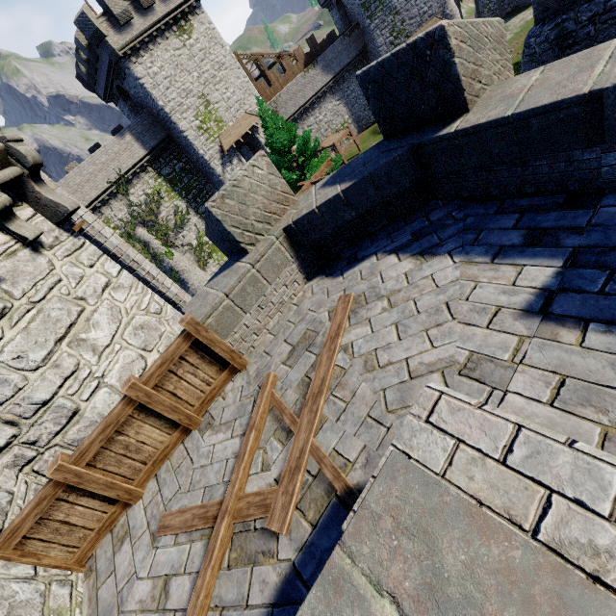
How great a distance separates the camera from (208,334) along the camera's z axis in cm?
447

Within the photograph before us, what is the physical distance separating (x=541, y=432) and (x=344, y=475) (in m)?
1.87

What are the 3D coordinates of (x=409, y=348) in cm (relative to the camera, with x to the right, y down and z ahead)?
(110, 45, 335)

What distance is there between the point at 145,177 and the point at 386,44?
32155 mm

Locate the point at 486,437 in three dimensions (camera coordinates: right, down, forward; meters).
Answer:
(0.87, 0.63, 1.51)

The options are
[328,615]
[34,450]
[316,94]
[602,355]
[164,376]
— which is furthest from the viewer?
[316,94]

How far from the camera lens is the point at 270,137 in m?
18.0

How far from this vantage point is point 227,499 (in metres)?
3.29

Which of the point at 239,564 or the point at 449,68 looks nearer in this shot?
the point at 239,564

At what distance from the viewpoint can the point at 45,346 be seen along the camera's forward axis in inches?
194

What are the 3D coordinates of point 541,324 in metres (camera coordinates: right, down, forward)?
(2.07, 0.15, 2.73)

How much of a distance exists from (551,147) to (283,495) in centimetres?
448

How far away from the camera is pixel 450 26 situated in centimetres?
330

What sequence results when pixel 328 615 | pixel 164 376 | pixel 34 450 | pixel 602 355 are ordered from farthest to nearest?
pixel 34 450 > pixel 164 376 > pixel 602 355 > pixel 328 615

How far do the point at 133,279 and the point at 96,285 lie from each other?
101cm

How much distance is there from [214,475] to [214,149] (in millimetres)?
34256

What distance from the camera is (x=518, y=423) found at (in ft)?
4.84

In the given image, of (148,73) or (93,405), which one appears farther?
(148,73)

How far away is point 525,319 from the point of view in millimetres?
2828

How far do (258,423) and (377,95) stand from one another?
15.4 feet

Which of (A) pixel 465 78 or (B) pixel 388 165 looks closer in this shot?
(A) pixel 465 78

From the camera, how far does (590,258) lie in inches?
112

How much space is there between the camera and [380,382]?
3273mm
